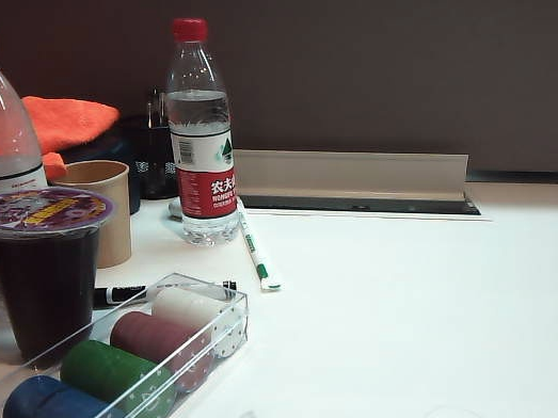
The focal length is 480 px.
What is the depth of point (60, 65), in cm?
70.3
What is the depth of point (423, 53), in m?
0.662
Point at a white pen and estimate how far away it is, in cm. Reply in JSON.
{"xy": [255, 251], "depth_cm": 52.7}
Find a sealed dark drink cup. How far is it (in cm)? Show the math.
Pixel: (44, 267)
Endpoints: (25, 190), (88, 323)
Size in pixels = sqrt((88 - 25)**2 + (323 - 190)**2) = 147 px
Physical size ~ 10.6 cm
Depth = focal length * physical size / size in pixels = 480 * 10.6 / 147 = 34.6 cm
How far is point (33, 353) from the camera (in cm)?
35.3
